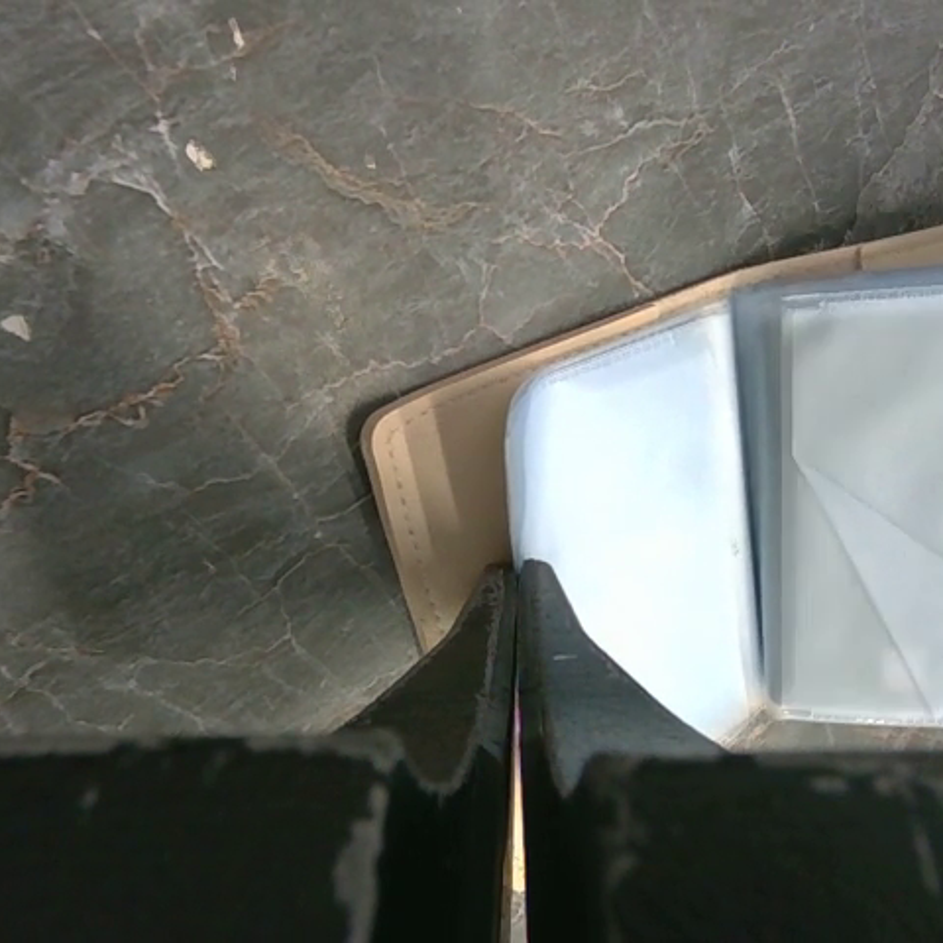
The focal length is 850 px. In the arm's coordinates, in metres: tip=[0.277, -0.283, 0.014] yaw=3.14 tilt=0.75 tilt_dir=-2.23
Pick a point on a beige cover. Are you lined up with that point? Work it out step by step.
Beige cover: at (439, 501)
Going straight down, the gripper lands at: (502, 568)
Offset right in the image ≈ -0.013 m
Offset up in the image ≈ 0.016 m
Image right, in the arm's axes = (cos(yaw), sin(yaw)) = (cos(3.14), sin(3.14)) = (-1.000, 0.002)
Image up, in the arm's axes = (-sin(yaw), cos(yaw)) = (-0.002, -1.000)
Move = offset right · image right + offset up · image up = -0.013 · (-1.000, 0.002) + 0.016 · (-0.002, -1.000) = (0.013, -0.016) m
Target = tip + move = (0.277, -0.283) + (0.013, -0.016) = (0.290, -0.299) m
Distance to move = √(0.013² + (-0.016)²) = 0.021 m
Lined up (within 0.02 m)? 0.021 ≥ 0.02, so no
